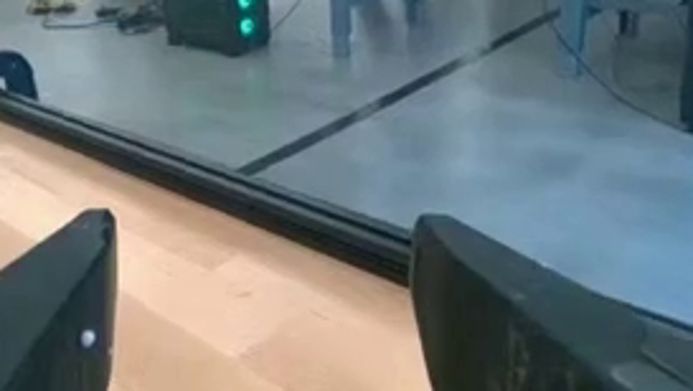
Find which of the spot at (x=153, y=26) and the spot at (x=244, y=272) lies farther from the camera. The spot at (x=153, y=26).
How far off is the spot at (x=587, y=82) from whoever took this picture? Looks like 321 cm.
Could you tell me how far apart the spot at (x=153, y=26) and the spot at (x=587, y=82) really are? approx 205 cm
